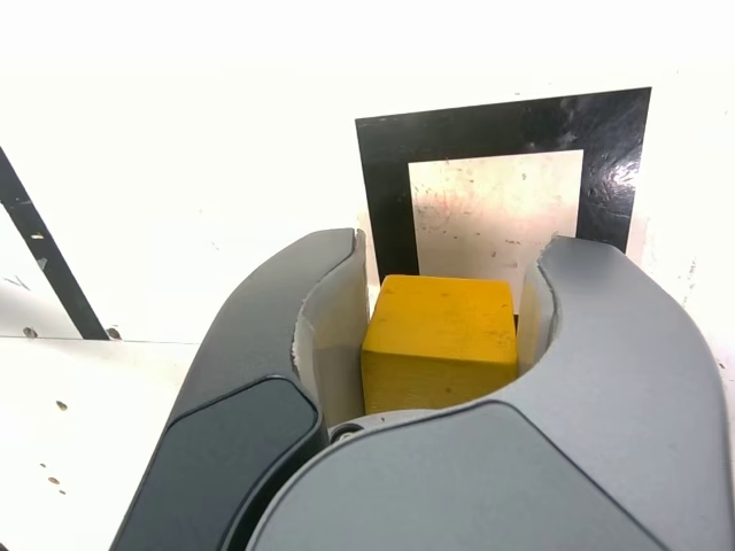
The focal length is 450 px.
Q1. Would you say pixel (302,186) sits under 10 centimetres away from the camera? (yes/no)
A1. No

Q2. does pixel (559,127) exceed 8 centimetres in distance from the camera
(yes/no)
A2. Yes

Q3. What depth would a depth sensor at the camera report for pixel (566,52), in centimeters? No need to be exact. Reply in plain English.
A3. The image puts pixel (566,52) at a depth of 14 centimetres.

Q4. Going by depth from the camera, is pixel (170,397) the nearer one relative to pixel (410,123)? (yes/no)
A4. No

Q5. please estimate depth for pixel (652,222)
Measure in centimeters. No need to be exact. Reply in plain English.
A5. From the viewpoint of this photo, pixel (652,222) is 16 centimetres away.

